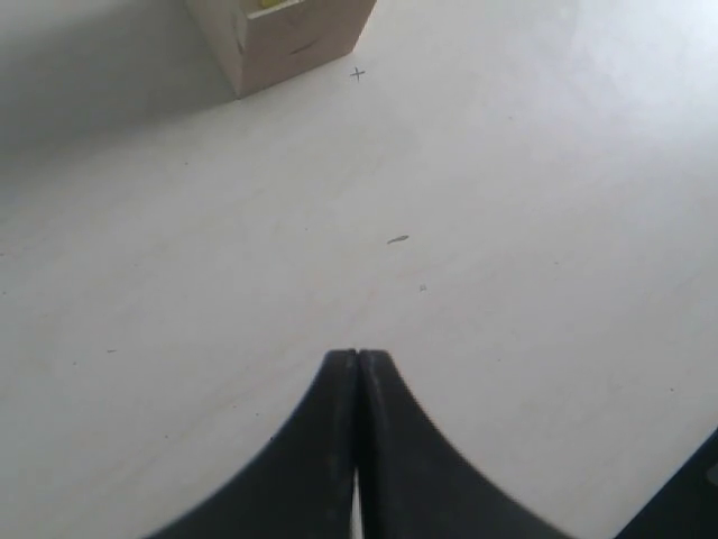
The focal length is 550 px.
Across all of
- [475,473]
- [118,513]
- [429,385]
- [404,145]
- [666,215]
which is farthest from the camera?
[666,215]

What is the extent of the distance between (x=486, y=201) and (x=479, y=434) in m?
0.139

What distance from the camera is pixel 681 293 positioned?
37.1cm

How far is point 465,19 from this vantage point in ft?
1.215

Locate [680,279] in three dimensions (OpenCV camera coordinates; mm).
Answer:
(216, 23, 373)

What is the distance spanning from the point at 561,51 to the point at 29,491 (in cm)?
40.5

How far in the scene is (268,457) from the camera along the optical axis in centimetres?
7.5

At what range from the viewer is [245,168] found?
31.4 centimetres

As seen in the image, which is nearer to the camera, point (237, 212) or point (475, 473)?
point (475, 473)

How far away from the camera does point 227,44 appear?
288 mm

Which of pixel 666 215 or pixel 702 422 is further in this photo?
pixel 666 215

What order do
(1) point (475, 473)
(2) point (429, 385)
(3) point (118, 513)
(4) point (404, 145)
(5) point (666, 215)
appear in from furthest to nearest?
(5) point (666, 215) > (4) point (404, 145) > (2) point (429, 385) > (3) point (118, 513) > (1) point (475, 473)

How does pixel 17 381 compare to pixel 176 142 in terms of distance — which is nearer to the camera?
pixel 17 381

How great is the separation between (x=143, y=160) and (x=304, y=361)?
5.52 inches

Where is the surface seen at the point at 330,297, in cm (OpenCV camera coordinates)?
(-1.5, 3.0, 31.2)

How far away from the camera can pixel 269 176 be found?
0.317m

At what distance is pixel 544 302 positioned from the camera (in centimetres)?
34.5

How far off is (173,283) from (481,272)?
0.179m

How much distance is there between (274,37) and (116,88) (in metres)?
0.099

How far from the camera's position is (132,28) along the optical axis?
0.314 m

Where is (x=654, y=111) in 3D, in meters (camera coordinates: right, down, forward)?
(0.211, -0.094, 0.395)

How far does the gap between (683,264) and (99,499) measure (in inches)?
14.81

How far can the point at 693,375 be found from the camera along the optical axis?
36.1 centimetres
